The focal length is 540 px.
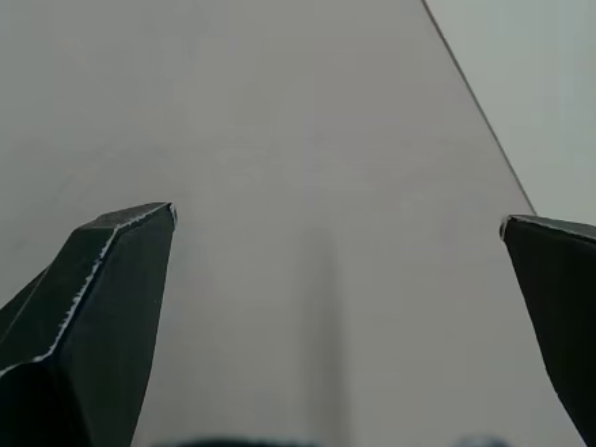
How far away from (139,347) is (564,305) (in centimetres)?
6.4

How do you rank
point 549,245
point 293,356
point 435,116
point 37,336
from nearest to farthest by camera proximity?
point 37,336
point 549,245
point 293,356
point 435,116

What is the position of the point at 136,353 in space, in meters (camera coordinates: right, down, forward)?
(-0.024, 0.019, 0.080)

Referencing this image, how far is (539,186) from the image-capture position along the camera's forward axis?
0.257 m

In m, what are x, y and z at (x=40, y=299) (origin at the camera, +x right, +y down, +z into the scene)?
(-0.030, 0.009, 0.064)

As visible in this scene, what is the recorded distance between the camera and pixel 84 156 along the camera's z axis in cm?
14.1

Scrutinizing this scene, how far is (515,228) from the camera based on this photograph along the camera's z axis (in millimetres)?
96

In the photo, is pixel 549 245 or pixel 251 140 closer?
pixel 549 245

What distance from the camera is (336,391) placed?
0.172 metres

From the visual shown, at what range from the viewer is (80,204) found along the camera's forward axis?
137 millimetres

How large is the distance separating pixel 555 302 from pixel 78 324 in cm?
6.8

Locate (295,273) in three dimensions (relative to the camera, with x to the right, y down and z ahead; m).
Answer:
(-0.001, 0.016, 0.173)

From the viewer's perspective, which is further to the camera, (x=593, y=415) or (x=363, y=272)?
(x=363, y=272)

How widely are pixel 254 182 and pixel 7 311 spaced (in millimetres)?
112

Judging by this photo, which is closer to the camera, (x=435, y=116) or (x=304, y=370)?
(x=304, y=370)

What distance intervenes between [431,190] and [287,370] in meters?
0.094

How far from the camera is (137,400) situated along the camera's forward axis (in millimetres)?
81

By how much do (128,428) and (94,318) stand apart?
20mm

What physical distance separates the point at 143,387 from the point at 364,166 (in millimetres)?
133

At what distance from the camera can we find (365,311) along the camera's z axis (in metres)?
0.184

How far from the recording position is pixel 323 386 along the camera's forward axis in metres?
0.169

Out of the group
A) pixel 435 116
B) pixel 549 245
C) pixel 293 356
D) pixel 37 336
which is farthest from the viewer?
pixel 435 116

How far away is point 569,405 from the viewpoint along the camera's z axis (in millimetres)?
81
